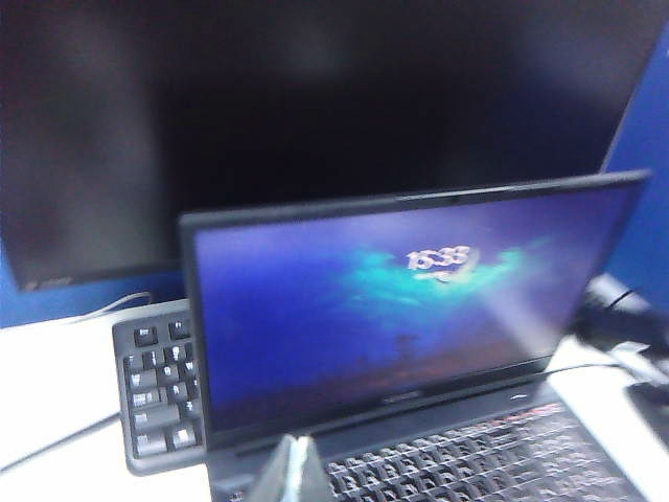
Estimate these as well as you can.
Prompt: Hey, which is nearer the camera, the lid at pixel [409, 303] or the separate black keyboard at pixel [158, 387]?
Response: The lid.

